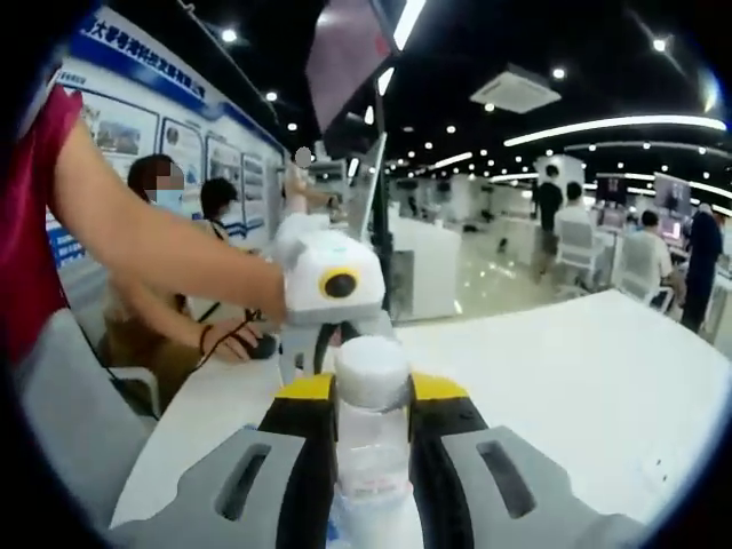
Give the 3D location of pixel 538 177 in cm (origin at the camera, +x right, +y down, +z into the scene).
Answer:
(351.3, -192.9, 393.9)

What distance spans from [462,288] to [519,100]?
104.59 inches

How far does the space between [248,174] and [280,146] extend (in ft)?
6.234

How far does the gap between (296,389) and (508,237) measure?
4.836m

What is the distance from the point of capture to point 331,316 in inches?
6.85

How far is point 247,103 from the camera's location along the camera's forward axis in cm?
254.8

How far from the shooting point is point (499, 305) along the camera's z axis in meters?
2.313

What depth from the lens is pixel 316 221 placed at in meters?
0.185

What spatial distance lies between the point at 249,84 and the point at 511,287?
4459 mm

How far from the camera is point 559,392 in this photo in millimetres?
234

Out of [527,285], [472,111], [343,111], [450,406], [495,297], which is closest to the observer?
[450,406]

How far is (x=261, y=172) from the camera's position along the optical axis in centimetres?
359.6

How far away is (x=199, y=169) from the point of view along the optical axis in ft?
5.975

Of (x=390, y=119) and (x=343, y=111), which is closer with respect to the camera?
(x=343, y=111)

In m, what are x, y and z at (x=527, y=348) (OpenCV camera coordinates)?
(0.285, 0.143, 0.357)

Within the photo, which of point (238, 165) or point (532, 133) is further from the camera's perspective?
point (532, 133)

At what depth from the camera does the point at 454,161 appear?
14.475ft
